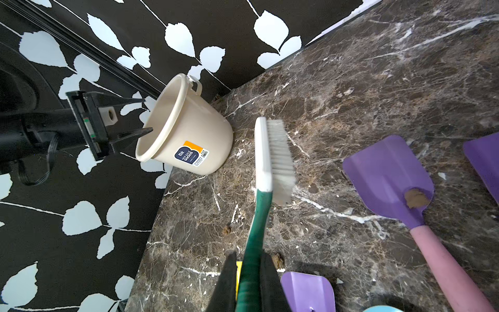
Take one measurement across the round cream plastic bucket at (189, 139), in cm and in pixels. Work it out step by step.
True size: about 24.4 cm
Edges: (151, 113), (231, 145)
Size in pixels = sqrt((231 - 151)^2 + (145 - 113)^2) = 86 px
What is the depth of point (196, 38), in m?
0.507
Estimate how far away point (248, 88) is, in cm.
54.2
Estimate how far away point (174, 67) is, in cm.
61.6
